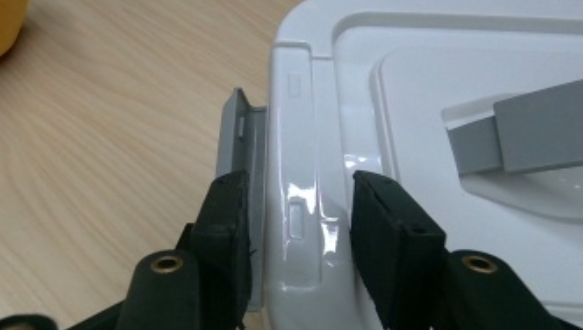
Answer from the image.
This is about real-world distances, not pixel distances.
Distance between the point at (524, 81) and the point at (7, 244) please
31.5 cm
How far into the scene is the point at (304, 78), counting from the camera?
17.2 cm
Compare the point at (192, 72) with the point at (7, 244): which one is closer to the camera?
The point at (7, 244)
